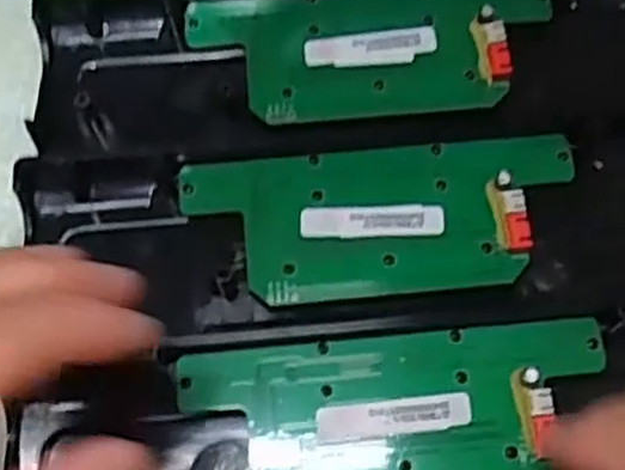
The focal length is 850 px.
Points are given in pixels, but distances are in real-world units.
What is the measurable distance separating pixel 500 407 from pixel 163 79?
0.558 ft

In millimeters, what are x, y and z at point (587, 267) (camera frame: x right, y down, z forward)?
(96, 11, 293)

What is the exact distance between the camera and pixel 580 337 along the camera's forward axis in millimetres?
279

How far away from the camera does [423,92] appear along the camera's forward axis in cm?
31.6

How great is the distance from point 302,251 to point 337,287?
1.8cm

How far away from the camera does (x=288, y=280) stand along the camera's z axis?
289 millimetres

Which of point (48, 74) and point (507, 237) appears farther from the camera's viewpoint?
point (48, 74)

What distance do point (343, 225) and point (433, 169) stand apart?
0.128 feet

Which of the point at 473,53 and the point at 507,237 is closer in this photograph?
the point at 507,237

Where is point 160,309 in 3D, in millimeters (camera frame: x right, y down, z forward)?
(-51, 25, 289)

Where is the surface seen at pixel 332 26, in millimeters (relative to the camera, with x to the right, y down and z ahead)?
(8, -79, 326)

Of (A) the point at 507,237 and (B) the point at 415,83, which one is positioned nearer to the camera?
(A) the point at 507,237

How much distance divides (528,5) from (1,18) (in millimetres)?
206

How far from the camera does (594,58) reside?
0.323 m

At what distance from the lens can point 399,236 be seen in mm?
294

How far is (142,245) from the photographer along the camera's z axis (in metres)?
0.302

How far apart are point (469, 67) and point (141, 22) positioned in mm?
126

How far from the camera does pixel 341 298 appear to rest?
0.287 metres

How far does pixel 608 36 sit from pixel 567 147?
5.5 centimetres

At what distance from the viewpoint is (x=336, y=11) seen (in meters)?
0.329

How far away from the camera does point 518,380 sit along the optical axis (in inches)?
10.61
